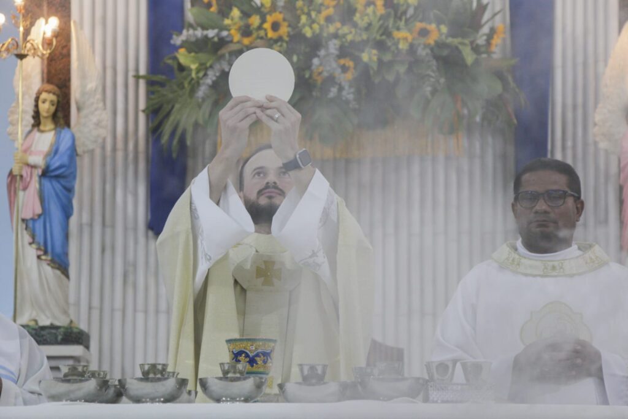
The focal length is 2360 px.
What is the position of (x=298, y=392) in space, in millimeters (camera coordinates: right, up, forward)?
(-32, -390, 5035)

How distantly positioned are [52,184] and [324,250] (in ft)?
18.8

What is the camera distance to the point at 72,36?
12477 millimetres

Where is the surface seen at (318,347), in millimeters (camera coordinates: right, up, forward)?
(14, -415, 7109)

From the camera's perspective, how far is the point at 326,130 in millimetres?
6934

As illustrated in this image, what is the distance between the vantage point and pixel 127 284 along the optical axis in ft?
42.1

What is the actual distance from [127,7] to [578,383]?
587 centimetres

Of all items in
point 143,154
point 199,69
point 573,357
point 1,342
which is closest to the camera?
point 573,357

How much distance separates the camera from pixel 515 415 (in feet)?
13.5

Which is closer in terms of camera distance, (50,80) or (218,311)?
(218,311)

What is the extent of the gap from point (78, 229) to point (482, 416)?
910 centimetres

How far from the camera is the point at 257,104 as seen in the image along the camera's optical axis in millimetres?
6691

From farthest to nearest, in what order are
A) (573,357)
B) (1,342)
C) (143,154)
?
(143,154) > (1,342) > (573,357)

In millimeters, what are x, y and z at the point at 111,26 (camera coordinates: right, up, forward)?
(-1025, 924, 11961)

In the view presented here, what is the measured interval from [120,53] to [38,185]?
85 centimetres

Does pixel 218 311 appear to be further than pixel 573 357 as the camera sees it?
Yes

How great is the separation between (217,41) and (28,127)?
4.18m

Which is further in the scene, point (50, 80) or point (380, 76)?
point (50, 80)

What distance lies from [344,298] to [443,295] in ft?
1.47

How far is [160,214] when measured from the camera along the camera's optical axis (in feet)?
39.4

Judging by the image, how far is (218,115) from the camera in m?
7.77

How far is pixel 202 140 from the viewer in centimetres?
1084

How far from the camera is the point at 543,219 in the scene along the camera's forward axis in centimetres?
623
